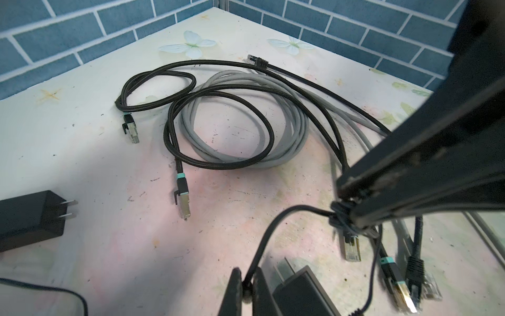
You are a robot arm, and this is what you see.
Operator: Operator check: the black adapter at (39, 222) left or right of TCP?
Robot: Confirmed: left.
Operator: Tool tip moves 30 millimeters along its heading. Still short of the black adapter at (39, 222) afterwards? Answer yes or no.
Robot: yes
